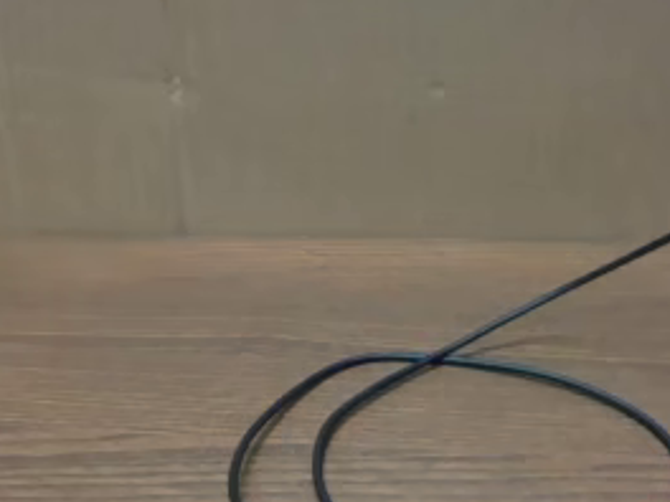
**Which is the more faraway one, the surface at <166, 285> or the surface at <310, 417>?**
the surface at <166, 285>

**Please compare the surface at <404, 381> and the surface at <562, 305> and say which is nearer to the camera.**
the surface at <404, 381>

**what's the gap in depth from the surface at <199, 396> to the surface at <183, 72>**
15.8 cm

